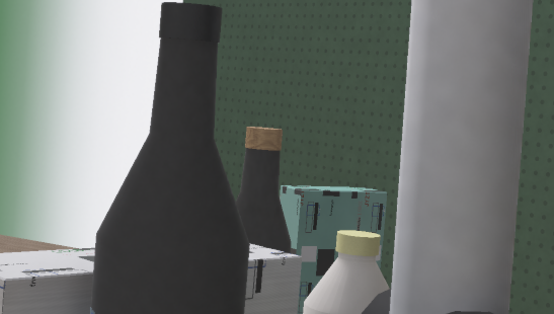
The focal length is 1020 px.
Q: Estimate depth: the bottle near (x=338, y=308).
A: 0.686m
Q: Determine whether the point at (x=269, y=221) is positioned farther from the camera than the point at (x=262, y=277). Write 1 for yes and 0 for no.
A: 1
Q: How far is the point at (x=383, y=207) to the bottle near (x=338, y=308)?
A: 0.289m
